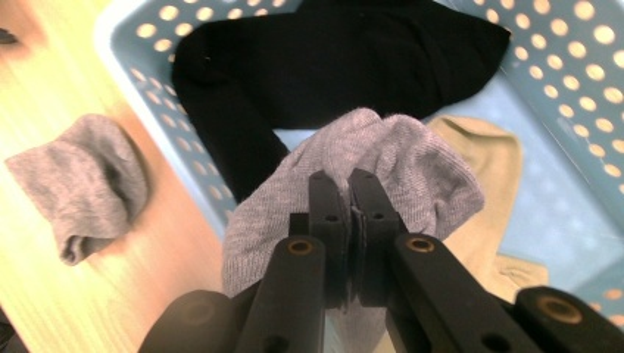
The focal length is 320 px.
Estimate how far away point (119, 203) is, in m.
0.213
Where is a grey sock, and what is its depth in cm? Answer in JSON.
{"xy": [78, 175], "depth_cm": 21.8}
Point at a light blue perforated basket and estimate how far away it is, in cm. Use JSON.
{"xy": [551, 99], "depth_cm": 20.0}
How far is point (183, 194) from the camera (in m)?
0.234
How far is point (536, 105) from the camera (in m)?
0.211
